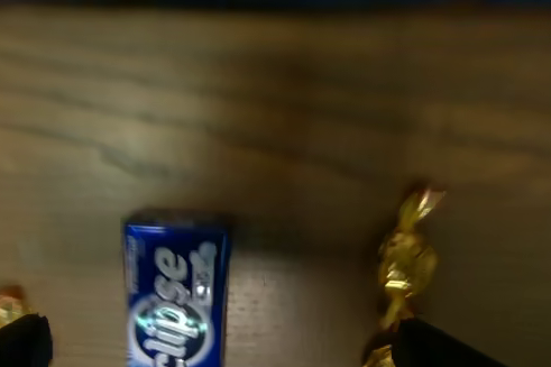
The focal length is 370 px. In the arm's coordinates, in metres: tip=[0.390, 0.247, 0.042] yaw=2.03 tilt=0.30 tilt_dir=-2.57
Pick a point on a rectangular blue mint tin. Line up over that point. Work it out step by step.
Rectangular blue mint tin: at (176, 241)
Spot straight below the gripper: (230, 277)
Offset right in the picture ≈ -0.018 m
Offset up in the picture ≈ 0.012 m
Picture right, in the arm's axes = (cos(yaw), sin(yaw)) = (cos(2.03), sin(2.03)) = (-0.443, 0.896)
Picture up, in the arm's axes = (-sin(yaw), cos(yaw)) = (-0.896, -0.443)
Move = offset right × picture right + offset up × picture up = -0.018 × (-0.443, 0.896) + 0.012 × (-0.896, -0.443) = (-0.003, -0.021) m
New position = tip + move = (0.390, 0.247) + (-0.003, -0.021) = (0.387, 0.226) m
Distance to move = √((-0.003)² + (-0.021)²) = 0.021 m
Lined up already (within 0.02 m)? 0.021 ≥ 0.02, so no
